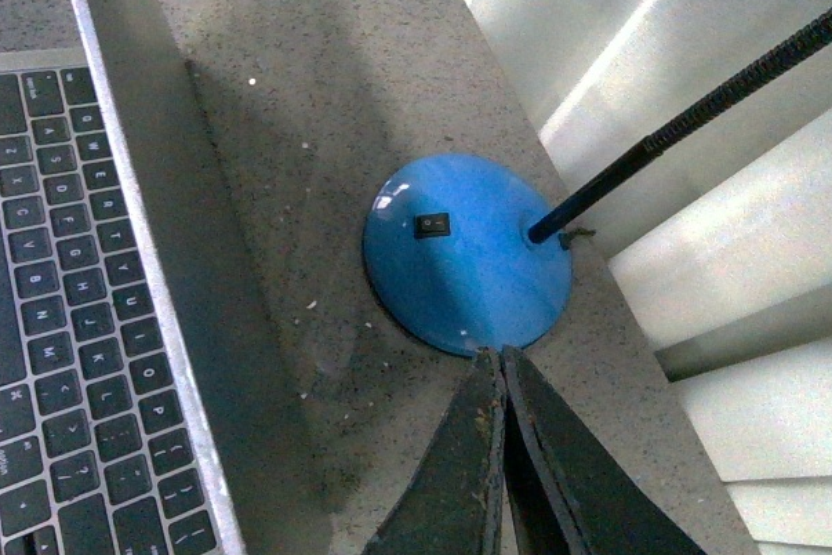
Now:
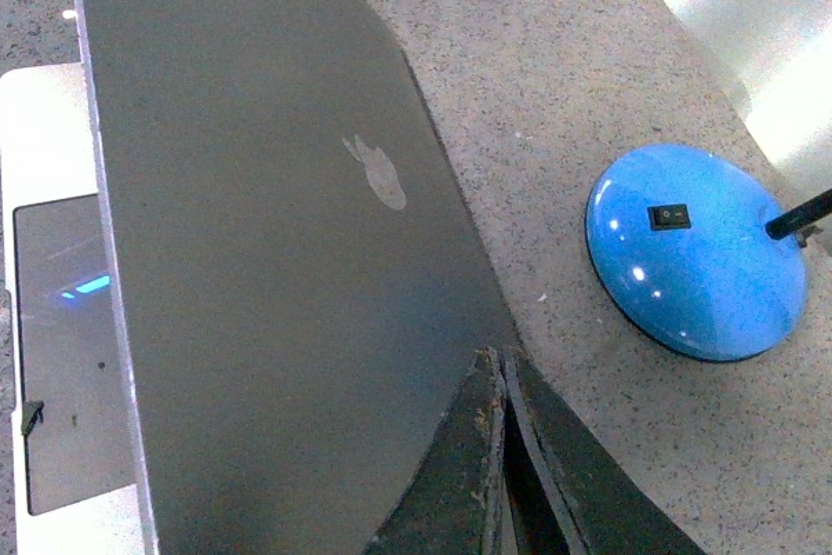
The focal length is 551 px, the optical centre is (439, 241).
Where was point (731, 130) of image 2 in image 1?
[523, 139]
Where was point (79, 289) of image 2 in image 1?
out of view
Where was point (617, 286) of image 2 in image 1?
[386, 292]
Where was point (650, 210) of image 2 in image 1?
[414, 219]
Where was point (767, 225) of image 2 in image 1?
[531, 229]
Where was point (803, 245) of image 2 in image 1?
[568, 246]
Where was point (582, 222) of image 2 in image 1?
[361, 231]
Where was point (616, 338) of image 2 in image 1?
[383, 341]
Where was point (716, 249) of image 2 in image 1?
[483, 254]
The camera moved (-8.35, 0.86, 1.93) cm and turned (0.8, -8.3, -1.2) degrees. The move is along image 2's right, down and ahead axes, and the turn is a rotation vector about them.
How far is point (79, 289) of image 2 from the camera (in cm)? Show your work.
Same point in image 1: out of view, so can't triangulate
Estimated depth ≈ 24.4 cm
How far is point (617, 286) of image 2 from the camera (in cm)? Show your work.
Same point in image 1: (386, 292)
Lens distortion: small
With the camera's turn undone = (386, 292) rotated by (-0.8, 8.3, 1.2) degrees = (465, 299)
Parallax in x = 465 - 617 = -152 px
Pixels from centre = 465 - 439 = 26 px
Depth = (focal length · move right - pixels from centre · move ahead) / parallax = (551 · (-8.35) - 26 · 1.93) / (-152) = (-4600.85 - 50.18) / (-152) = -4651.03 / (-152) = 30.6 cm
